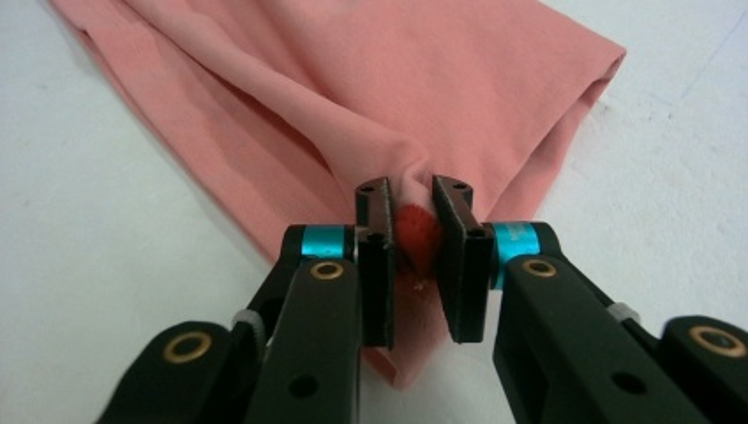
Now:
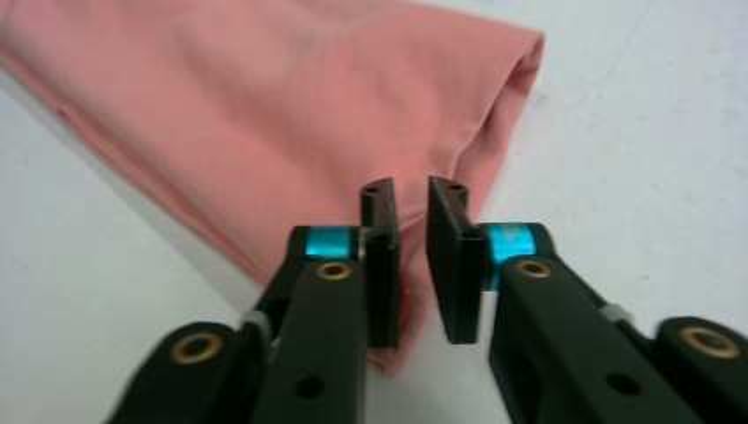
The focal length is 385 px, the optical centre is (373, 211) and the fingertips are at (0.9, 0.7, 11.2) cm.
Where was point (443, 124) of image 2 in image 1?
[498, 127]
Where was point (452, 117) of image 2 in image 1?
[509, 123]
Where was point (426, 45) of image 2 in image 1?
[494, 36]
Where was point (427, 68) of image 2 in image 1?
[492, 57]
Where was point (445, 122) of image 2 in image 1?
[501, 126]
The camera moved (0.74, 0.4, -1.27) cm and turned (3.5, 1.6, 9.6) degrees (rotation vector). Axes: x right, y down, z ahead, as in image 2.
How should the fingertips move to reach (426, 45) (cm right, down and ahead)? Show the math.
Match in image 1: (494, 36)
Lens distortion: small
With the camera's turn undone = (494, 36) rotated by (-3.5, -1.6, -9.6) degrees = (452, 49)
Shift in x = 452 - 426 = 26 px
Pixels from centre = 452 - 373 = 79 px
Depth = (focal length * move right - pixels from centre * move ahead) / shift = (385 * 0.74 - 79 * (-1.27)) / 26 = (284.9 - (-100.33)) / 26 = 385.23 / 26 = 14.8 cm
Right of the camera = (x - centre x) * depth / focal length = (426 - 373) * 14.8 / 385 = 2.0 cm
Down from the camera = (y - centre y) * depth / focal length = (45 - 211) * 14.8 / 385 = -6.4 cm
Offset = (right, down, depth) - fingertips = (2.0, -6.4, 14.8) - (0.9, 0.7, 11.2) = (1.1, -7.1, 3.6) cm
Is that point where the fingertips would close? no
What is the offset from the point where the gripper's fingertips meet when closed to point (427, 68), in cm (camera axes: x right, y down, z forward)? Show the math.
Match in image 1: (492, 57)
Lens distortion: small
With the camera's turn undone = (492, 57) rotated by (-3.5, -1.6, -9.6) degrees = (453, 68)
Shift in x = 453 - 427 = 26 px
Pixels from centre = 453 - 373 = 80 px
Depth = (focal length * move right - pixels from centre * move ahead) / shift = (385 * 0.74 - 80 * (-1.27)) / 26 = (284.9 - (-101.6)) / 26 = 386.5 / 26 = 14.9 cm
Right of the camera = (x - centre x) * depth / focal length = (427 - 373) * 14.9 / 385 = 2.1 cm
Down from the camera = (y - centre y) * depth / focal length = (68 - 211) * 14.9 / 385 = -5.5 cm
Offset = (right, down, depth) - fingertips = (2.1, -5.5, 14.9) - (0.9, 0.7, 11.2) = (1.2, -6.2, 3.7) cm
Is that point where the fingertips would close? no
